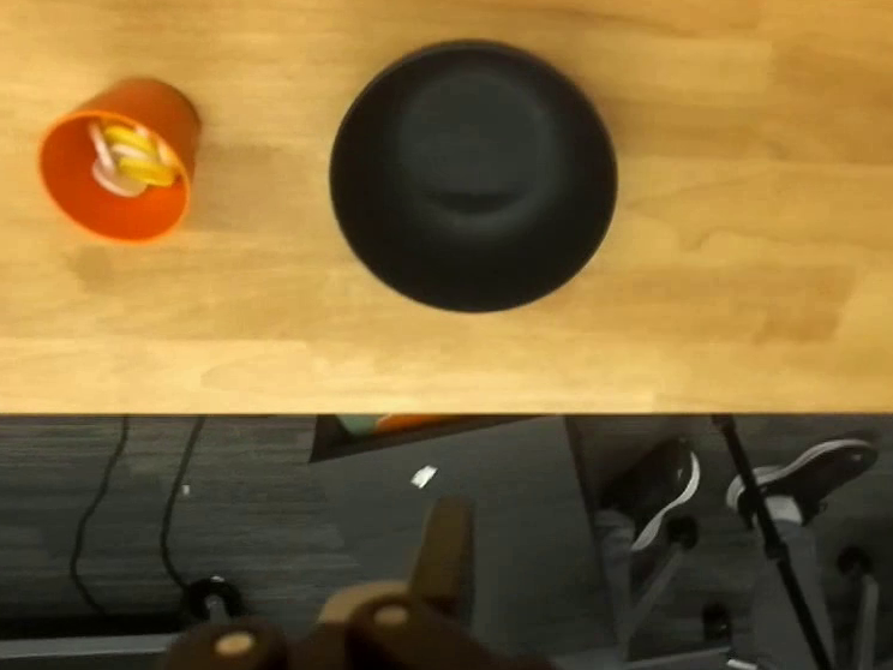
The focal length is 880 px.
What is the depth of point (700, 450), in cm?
182.5
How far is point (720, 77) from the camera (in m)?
0.556
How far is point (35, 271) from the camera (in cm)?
60.5
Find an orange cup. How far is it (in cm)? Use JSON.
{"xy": [181, 121], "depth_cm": 50.7}
